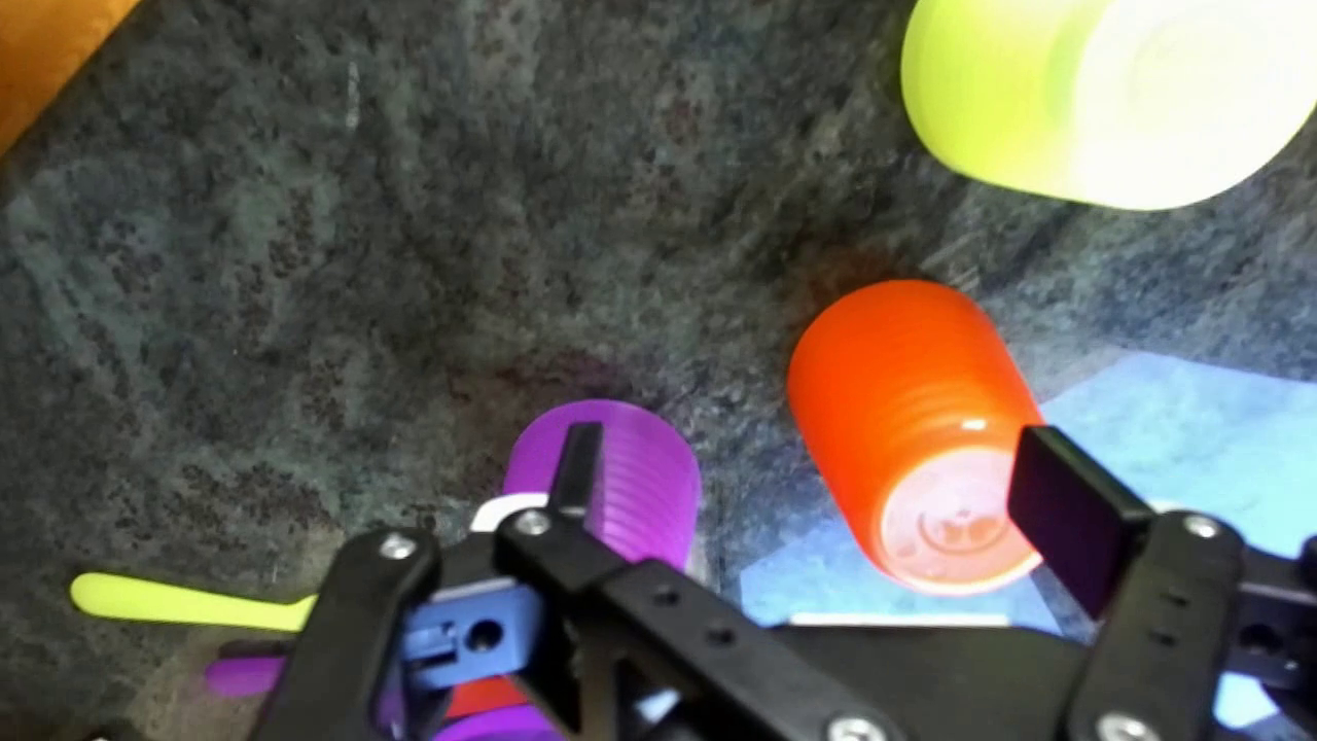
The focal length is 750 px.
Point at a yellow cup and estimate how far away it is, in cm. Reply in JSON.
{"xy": [1117, 104], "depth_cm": 15.2}
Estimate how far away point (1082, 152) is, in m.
0.157
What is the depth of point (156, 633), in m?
0.341
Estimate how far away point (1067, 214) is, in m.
0.244
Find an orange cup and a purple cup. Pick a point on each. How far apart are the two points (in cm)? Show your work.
Orange cup: at (908, 392), depth ≈ 20.3 cm
Purple cup: at (651, 469), depth ≈ 25.5 cm
Offset across the image ≈ 7.5 cm
Depth offset = 25.5 − 20.3 = 5.2 cm
Total distance = √(offset across the image² + depth offset²) = √(7.5² + 5.2²) = 9.1 cm
